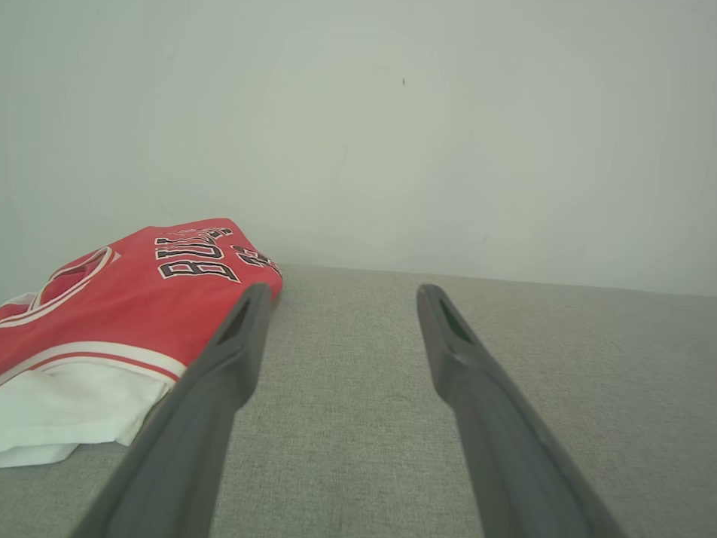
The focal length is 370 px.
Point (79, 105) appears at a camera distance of 0.570 meters.
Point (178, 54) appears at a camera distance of 0.552 meters.
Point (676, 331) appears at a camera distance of 0.413 meters.
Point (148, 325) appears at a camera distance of 0.275 meters.
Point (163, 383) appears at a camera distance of 0.258 meters.
